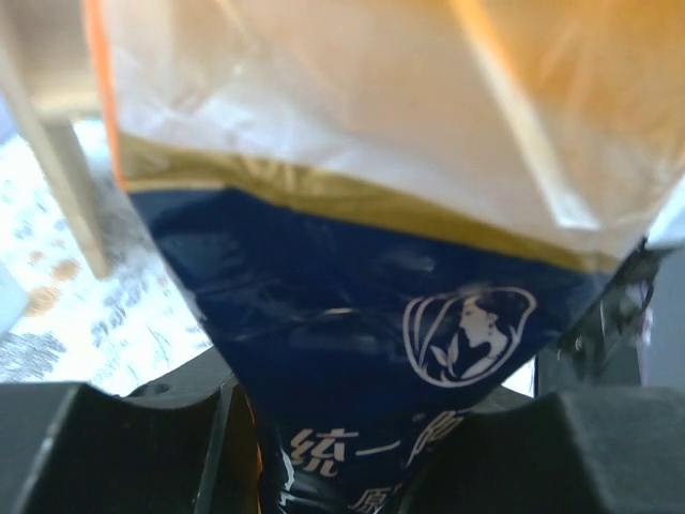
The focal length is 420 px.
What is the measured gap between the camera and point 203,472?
6.3 cm

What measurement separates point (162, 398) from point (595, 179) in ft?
0.218

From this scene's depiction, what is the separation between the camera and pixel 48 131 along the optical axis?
0.999ft

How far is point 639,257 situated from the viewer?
0.431 m

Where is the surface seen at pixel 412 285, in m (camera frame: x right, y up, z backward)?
(0.009, -0.003, -0.050)

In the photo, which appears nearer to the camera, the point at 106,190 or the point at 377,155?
the point at 377,155

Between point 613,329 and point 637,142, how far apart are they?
0.564 m

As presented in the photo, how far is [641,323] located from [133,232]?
0.634m

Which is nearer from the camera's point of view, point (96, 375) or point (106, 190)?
point (96, 375)

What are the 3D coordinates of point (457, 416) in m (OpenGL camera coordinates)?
(0.018, -0.023, -0.062)

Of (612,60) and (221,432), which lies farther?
(221,432)

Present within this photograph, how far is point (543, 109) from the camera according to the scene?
1.70 inches

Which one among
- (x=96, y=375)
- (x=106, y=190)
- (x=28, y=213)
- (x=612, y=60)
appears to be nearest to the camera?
(x=612, y=60)

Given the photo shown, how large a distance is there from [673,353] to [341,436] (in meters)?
0.636

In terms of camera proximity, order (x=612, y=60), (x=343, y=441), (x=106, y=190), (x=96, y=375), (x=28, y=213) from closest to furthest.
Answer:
1. (x=612, y=60)
2. (x=343, y=441)
3. (x=96, y=375)
4. (x=28, y=213)
5. (x=106, y=190)

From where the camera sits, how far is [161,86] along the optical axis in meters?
0.042

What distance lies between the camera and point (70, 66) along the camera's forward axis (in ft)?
1.015

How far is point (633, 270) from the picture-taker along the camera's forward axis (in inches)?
17.30

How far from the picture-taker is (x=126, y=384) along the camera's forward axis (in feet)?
1.279

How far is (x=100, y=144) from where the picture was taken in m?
0.563

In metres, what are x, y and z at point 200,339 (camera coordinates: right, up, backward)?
(-0.136, -0.081, -0.428)

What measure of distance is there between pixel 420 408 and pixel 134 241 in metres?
0.490

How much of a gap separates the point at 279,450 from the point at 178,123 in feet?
0.175
